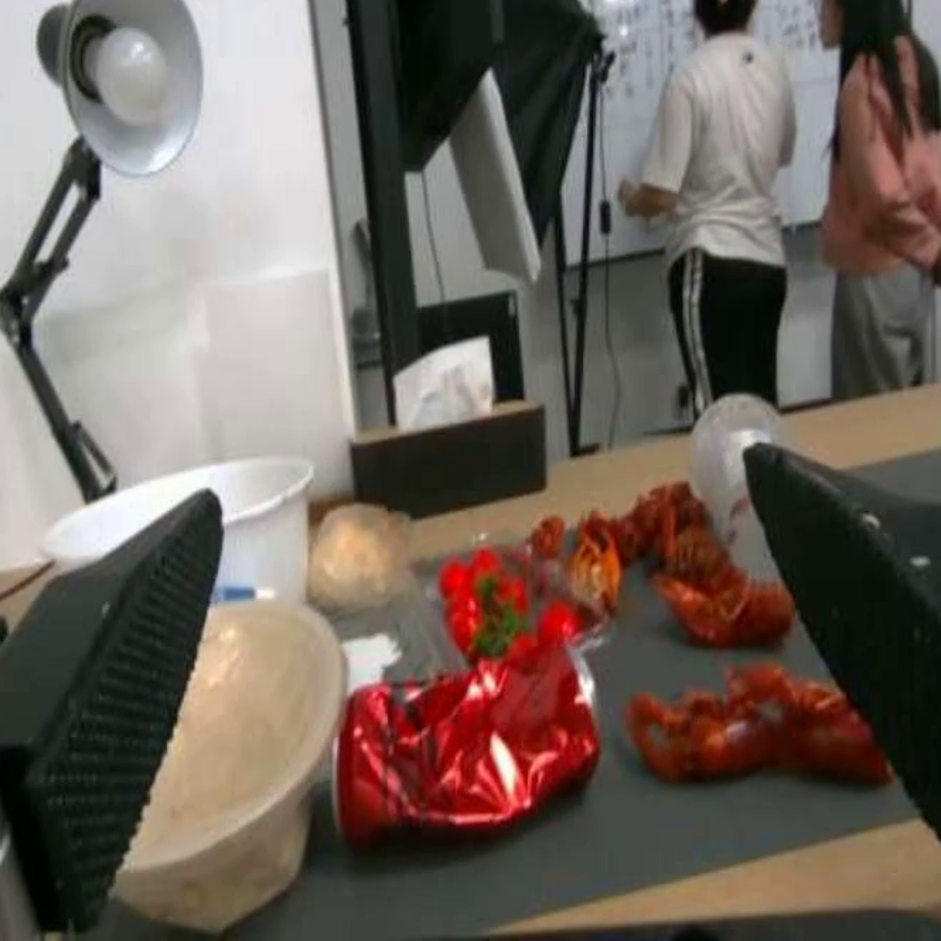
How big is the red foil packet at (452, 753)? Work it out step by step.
True size ≈ 12.5 cm
Edge pixels: (334, 777), (596, 725)
Size in pixels = sqrt((596 - 334)^2 + (777 - 725)^2) = 267 px
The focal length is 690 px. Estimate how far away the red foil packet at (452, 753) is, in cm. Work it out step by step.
Depth = focal length * true size / size in pixels = 690 * 12.5 / 267 = 32.3 cm
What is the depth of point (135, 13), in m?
0.55
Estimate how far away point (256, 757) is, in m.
0.36
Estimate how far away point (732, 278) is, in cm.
215.1
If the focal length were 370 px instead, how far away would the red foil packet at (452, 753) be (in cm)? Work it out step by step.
Depth = focal length * true size / size in pixels = 370 * 12.5 / 267 = 17.3 cm
